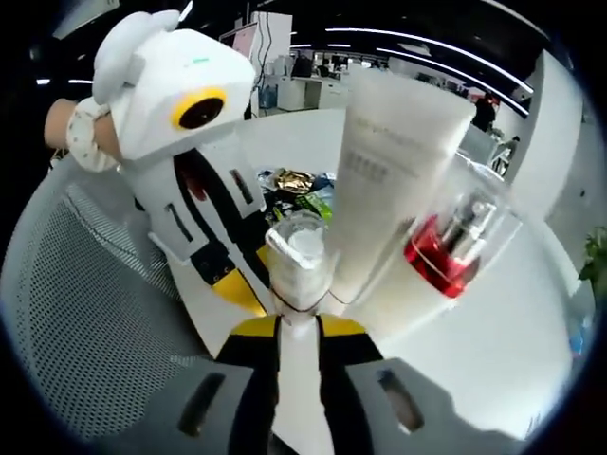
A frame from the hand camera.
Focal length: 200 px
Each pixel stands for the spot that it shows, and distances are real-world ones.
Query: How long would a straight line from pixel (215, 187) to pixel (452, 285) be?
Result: 147 millimetres
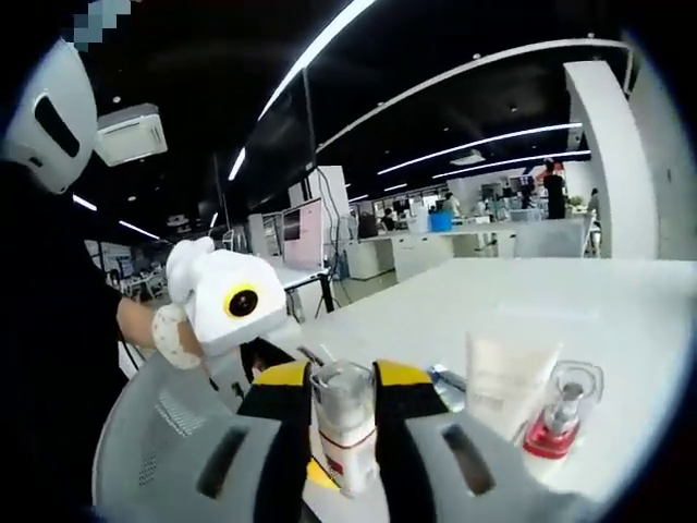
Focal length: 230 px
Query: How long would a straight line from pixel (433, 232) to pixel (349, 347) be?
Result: 2670 millimetres
